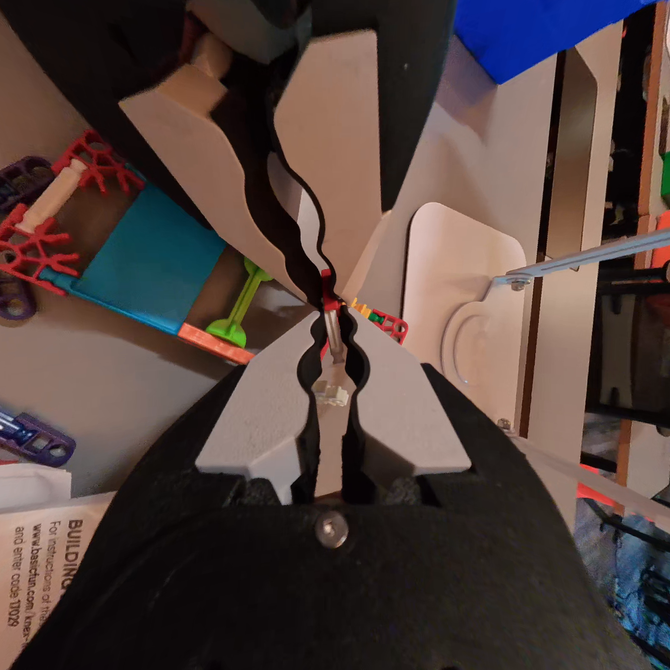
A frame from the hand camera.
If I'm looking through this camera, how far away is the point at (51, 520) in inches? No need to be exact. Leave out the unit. 4
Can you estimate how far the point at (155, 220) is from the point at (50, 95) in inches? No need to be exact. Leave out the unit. 2
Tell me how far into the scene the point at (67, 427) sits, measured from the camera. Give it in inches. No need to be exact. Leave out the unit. 5
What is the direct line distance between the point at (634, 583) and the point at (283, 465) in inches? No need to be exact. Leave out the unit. 230
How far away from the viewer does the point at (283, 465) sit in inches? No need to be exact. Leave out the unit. 3
